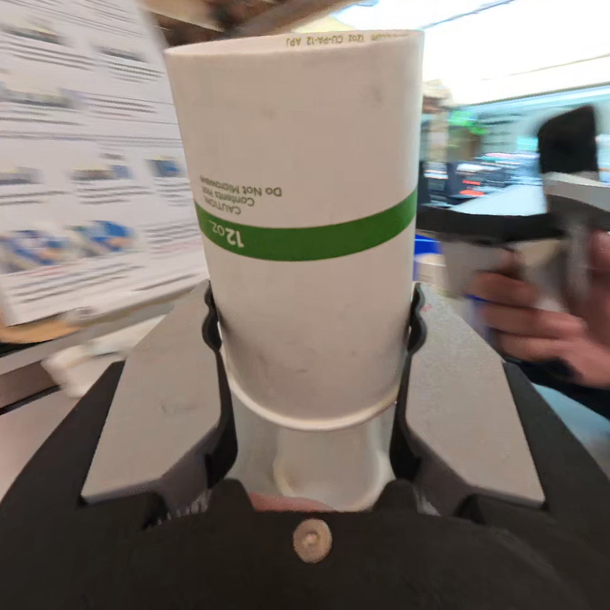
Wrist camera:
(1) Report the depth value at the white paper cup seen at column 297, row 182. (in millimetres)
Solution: 74 mm
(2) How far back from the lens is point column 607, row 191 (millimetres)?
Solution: 149 mm
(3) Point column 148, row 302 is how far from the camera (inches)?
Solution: 14.7 in
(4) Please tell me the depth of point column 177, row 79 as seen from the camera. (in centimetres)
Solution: 7.4 cm
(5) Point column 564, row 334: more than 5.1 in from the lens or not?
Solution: yes
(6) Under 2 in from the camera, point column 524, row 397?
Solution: no
